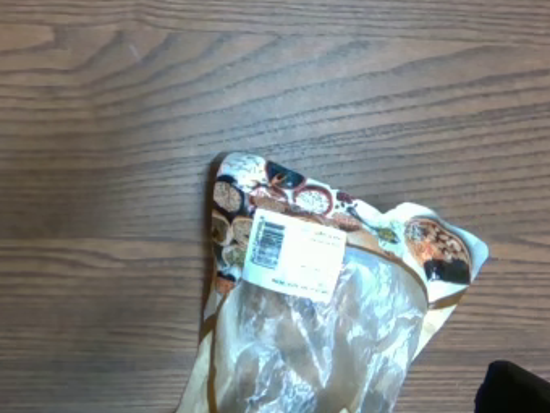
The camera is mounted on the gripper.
1. would 20 cm of forward travel leave the gripper short of the white barcode label at pixel (296, 246)
(Y/N)
N.
2. sideways move needed to align with the white barcode label at pixel (296, 246)?
3.6 cm to the right.
3. Am I to the right of the snack bag at pixel (343, 277), meaning I should slide left? (Y/N)
N.
4. If the end effector travels 9.6 cm straight along where it's pointed, does it stop short of the snack bag at pixel (343, 277)? (Y/N)
Y.
